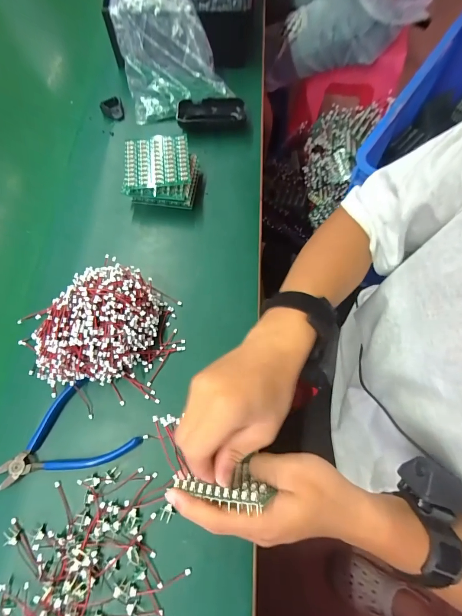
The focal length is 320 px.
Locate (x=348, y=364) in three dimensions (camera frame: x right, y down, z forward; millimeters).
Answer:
(188, 90, 506)

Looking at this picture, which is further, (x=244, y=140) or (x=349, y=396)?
(x=244, y=140)

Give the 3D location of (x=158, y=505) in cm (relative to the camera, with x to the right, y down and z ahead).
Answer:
(-7.4, 20.3, 32.5)

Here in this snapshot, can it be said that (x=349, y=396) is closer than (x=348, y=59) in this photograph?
Yes

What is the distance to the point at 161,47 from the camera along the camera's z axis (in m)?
0.509

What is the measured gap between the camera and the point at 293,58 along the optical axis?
37.61 inches

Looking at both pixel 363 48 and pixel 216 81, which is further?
pixel 363 48

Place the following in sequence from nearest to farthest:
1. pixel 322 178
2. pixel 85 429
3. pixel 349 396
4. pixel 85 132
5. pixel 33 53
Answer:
pixel 85 429 < pixel 349 396 < pixel 85 132 < pixel 322 178 < pixel 33 53

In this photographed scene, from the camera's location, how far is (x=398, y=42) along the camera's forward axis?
1052 millimetres

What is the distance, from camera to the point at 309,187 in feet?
2.858

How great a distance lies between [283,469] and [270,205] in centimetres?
77.1

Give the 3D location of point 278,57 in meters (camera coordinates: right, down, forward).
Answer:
(0.142, -0.751, 0.946)

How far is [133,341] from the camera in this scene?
0.355 m

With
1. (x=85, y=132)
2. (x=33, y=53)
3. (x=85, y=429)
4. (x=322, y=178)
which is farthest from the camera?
(x=33, y=53)

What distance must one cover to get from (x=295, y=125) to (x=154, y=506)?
1561mm

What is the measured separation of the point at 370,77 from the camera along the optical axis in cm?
110.2

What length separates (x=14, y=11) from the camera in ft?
2.897

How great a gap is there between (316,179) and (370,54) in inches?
22.08

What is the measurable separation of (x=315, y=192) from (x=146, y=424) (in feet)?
2.539

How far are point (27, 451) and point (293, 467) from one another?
283 millimetres

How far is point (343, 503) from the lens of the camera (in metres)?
0.240

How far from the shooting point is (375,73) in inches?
42.86

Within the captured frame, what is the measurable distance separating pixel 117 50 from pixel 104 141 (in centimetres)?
16.6
